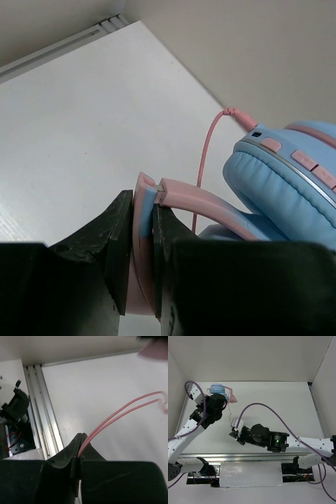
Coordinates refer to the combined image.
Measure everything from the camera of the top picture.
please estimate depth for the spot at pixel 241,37 54.9 centimetres
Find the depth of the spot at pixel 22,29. 47.3 centimetres
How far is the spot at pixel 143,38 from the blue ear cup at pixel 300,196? 63.1 centimetres
